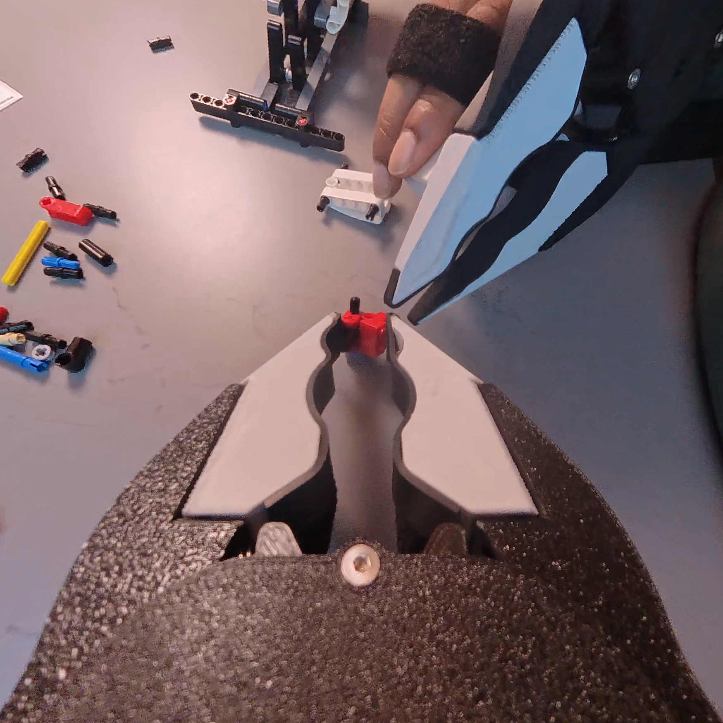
[request] Is the point at (159, 469) at a shallower depth than the point at (139, 386)? Answer yes or no.
[reply] Yes.
[request] Along the viewing direction, how far away is the point at (50, 231) (cm)?
[reply] ~18.5 cm.
[request] Work out how far the point at (666, 104) is from the camera's viewpoint. (Unit: cm)
[reply] ~12.3 cm.
[request] How distant is the point at (370, 406) from the point at (666, 104) (cm)?
[reply] ~17.2 cm.
[request] depth from camera for the point at (370, 406)
(Unit: cm)
[reply] ~16.7 cm.
